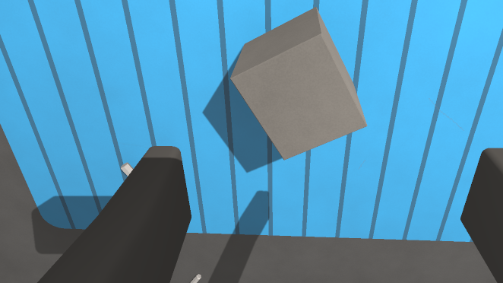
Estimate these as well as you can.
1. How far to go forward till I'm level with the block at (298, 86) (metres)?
Roughly 0.076 m.
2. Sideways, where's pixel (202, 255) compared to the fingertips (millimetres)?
Left: 81 mm.
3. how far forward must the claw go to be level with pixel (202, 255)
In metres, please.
Roughly 0.130 m.
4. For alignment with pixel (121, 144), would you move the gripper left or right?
Left.
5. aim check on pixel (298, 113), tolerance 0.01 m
No.
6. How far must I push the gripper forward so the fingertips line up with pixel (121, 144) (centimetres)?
Roughly 12.8 cm.
